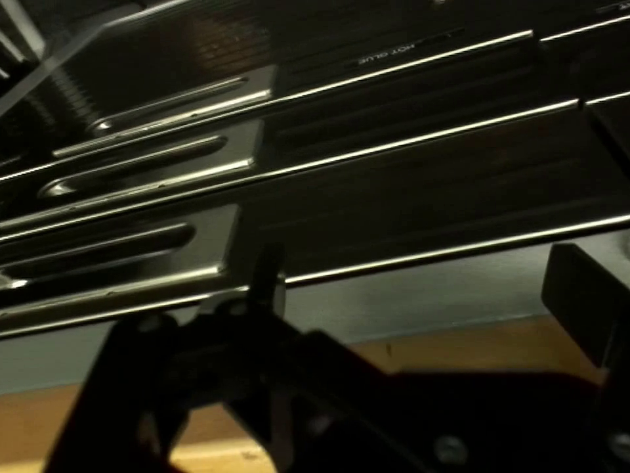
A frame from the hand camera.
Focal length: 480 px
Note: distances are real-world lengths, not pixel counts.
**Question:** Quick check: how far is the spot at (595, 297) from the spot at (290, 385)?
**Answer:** 0.092 metres

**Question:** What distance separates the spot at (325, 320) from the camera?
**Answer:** 0.202 metres

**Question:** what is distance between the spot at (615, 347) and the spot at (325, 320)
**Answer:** 0.109 metres

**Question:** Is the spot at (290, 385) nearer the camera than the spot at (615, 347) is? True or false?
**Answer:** true

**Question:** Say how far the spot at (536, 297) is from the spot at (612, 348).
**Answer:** 0.056 metres

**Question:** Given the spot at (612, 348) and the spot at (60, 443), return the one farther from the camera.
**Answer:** the spot at (612, 348)

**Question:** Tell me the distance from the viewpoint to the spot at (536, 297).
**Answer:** 0.178 metres

